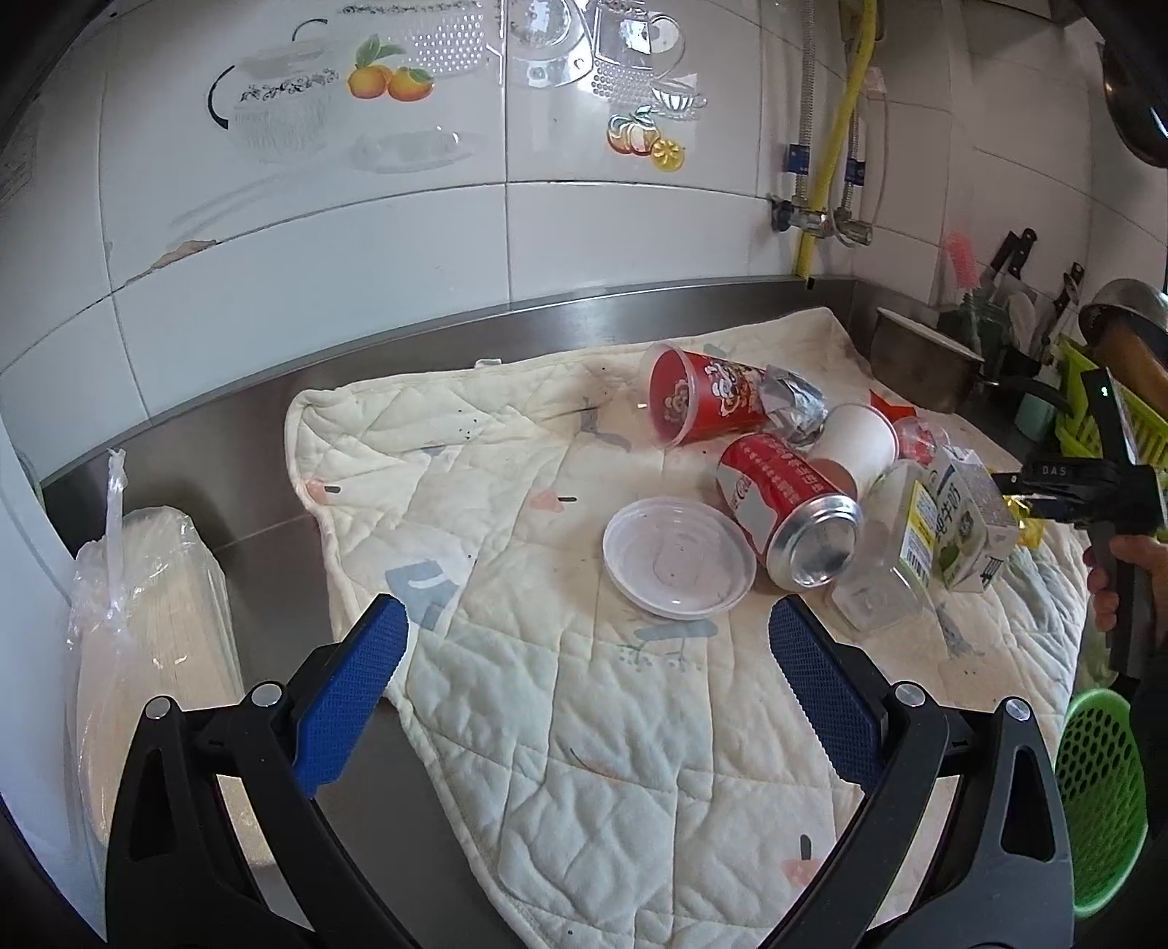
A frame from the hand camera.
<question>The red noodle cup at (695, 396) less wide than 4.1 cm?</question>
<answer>No</answer>
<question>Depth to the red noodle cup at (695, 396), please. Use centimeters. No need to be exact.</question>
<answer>About 34 cm</answer>
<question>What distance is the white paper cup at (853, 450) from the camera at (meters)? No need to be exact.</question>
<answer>About 0.30 m</answer>
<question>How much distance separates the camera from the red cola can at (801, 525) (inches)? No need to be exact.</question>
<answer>About 9 in</answer>
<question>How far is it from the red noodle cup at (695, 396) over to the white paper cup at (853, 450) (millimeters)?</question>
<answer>About 131 mm</answer>
